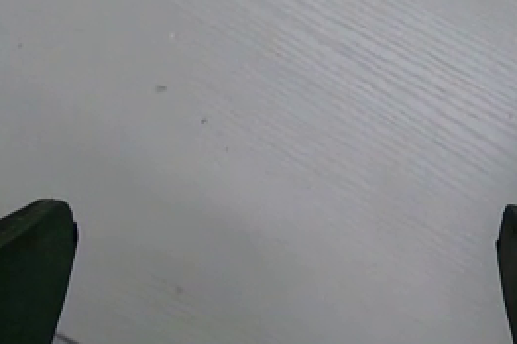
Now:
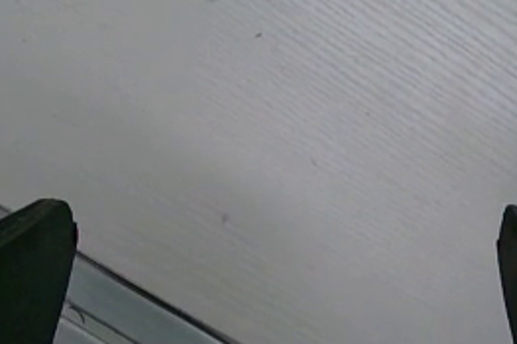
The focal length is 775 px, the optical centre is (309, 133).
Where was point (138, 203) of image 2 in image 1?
[100, 280]
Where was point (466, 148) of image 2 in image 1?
[401, 213]
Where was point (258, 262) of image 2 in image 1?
[212, 329]
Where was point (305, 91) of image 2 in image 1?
[250, 169]
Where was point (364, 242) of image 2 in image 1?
[310, 305]
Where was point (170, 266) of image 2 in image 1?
[131, 336]
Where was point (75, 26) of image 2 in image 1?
[37, 121]
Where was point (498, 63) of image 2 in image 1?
[426, 134]
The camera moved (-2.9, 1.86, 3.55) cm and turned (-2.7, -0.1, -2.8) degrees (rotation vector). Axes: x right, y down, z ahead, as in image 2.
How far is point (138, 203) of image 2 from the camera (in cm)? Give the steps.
In image 1: (100, 280)
Lens distortion: small
Corrected for the turn = (100, 280) rotated by (2.7, 0.1, 2.8) degrees = (97, 232)
Parallax in x = 97 − 138 = -41 px
Pixels from centre = 97 − 309 = -212 px
Depth = (focal length × move right − pixels from centre × move ahead) / parallax = (775 × (-2.9) − (-212) × 3.55) / (-41) = (-2247.5 − (-752.6)) / (-41) = -1494.9 / (-41) = 36.5 cm
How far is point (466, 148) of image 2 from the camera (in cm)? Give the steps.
In image 1: (401, 213)
Lens distortion: small
Corrected for the turn = (401, 213) rotated by (2.7, 0.1, 2.8) degrees = (399, 181)
Parallax in x = 399 − 466 = -67 px
Pixels from centre = 399 − 309 = 90 px
Depth = (focal length × move right − pixels from centre × move ahead) / parallax = (775 × (-2.9) − 90 × 3.55) / (-67) = (-2247.5 − 319.5) / (-67) = -2567 / (-67) = 38.3 cm
